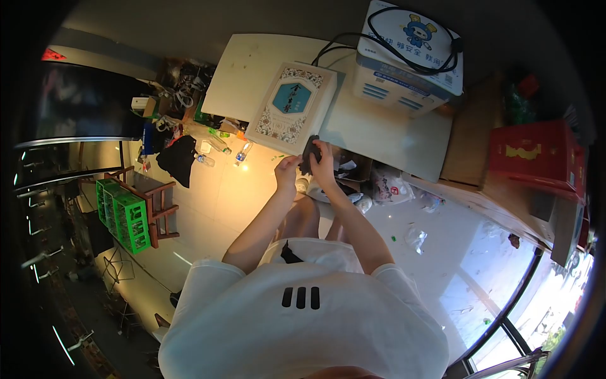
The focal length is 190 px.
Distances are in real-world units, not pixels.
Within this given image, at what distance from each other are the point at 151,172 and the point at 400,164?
232.8 cm

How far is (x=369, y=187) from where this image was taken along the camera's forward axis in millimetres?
1323

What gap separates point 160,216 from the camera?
1.453 meters

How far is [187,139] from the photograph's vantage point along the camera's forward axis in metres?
1.552

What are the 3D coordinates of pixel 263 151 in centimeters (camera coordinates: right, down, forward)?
(-33.3, -28.7, 145.5)

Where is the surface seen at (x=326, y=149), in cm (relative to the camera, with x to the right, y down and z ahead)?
(5.2, -10.6, 50.9)

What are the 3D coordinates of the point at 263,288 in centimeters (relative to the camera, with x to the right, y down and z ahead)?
(-7.2, 16.7, 28.9)

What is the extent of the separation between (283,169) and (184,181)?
158.1 centimetres

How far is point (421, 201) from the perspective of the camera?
52.02 inches

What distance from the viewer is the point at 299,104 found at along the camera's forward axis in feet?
1.730

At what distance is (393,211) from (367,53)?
4.336 ft

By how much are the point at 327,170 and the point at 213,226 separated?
146.8cm

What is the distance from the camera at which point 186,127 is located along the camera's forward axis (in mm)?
1508

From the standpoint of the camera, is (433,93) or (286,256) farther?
(286,256)

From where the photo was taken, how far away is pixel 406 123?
60.0cm

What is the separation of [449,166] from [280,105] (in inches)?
24.25

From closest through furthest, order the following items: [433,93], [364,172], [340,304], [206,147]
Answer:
[340,304], [433,93], [364,172], [206,147]

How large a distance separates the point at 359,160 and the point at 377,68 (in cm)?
92.5

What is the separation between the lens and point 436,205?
1.308m

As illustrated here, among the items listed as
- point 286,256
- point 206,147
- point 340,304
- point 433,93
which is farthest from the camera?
point 206,147

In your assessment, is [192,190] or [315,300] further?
[192,190]

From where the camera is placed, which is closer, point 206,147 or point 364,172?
point 364,172

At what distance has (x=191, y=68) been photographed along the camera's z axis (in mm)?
995
